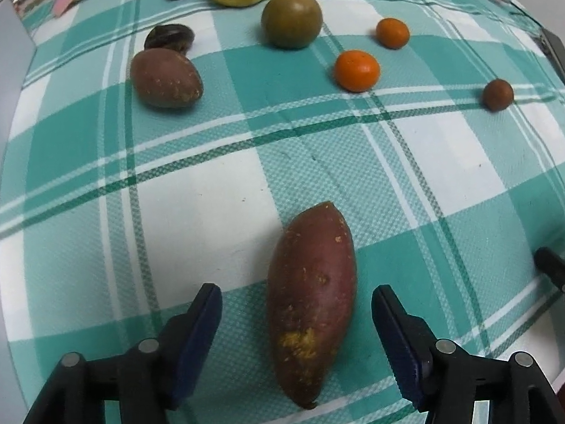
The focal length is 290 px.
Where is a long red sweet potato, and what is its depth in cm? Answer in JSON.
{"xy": [309, 303], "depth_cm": 10.7}
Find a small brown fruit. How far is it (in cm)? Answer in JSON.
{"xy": [498, 94], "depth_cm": 18.6}
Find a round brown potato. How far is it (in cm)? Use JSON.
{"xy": [166, 78], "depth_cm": 14.6}
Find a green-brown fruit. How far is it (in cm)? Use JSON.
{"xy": [292, 19], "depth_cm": 17.2}
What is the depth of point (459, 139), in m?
0.186
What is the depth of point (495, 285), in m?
0.148
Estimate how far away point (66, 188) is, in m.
0.148
